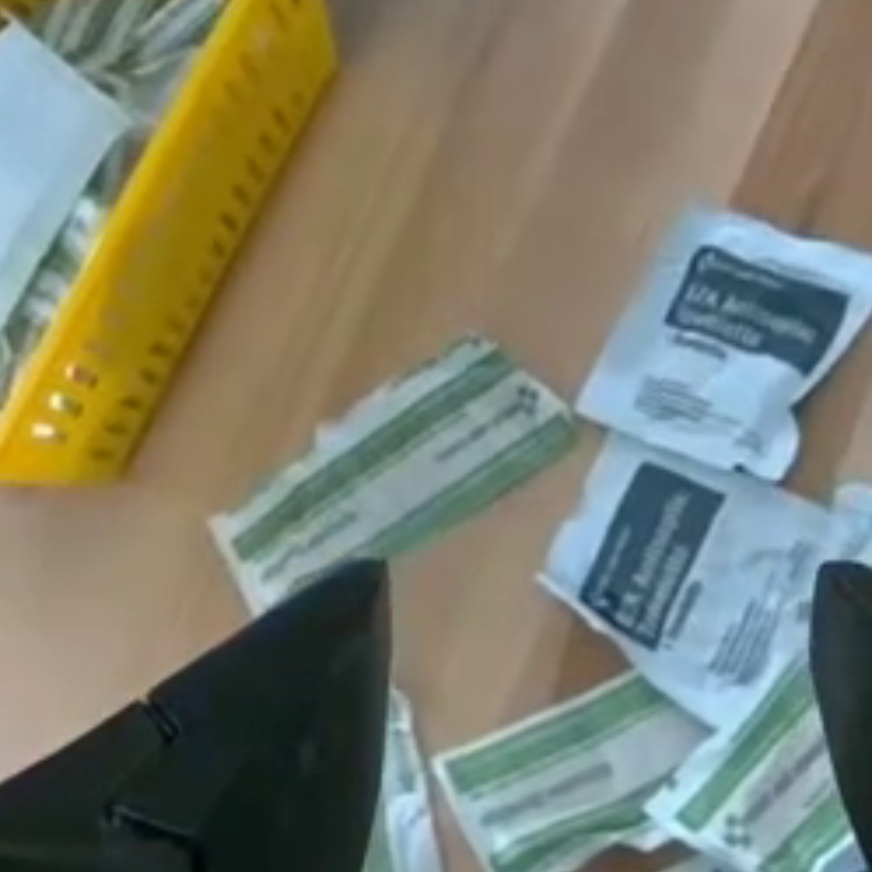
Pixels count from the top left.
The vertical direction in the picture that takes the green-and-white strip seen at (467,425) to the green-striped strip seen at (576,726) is down.
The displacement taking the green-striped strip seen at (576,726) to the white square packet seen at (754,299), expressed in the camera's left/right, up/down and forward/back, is 40 mm to the right, 89 mm up and 14 mm forward.
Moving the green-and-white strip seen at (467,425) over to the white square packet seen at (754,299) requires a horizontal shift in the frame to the right.
